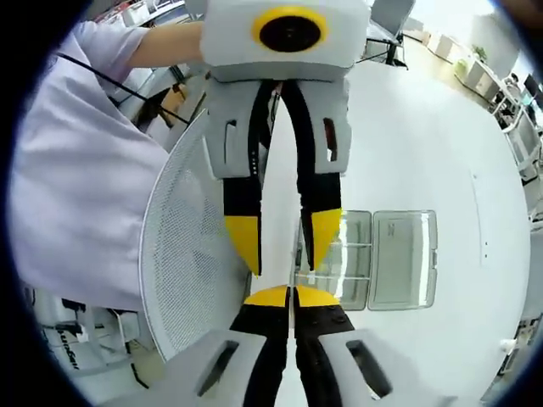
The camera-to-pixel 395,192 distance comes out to 12.4 inches.
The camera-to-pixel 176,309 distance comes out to 7.4 inches.
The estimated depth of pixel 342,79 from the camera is 3.3 inches.
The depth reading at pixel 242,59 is 2.4 inches.
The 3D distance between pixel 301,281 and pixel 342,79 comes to 10.3 inches.
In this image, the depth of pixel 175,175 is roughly 9.0 inches.
